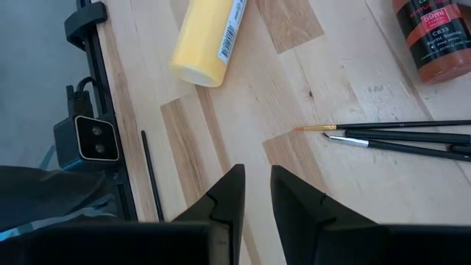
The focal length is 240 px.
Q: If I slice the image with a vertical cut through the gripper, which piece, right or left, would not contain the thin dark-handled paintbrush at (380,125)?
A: left
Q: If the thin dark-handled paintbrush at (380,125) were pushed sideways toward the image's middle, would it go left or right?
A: left
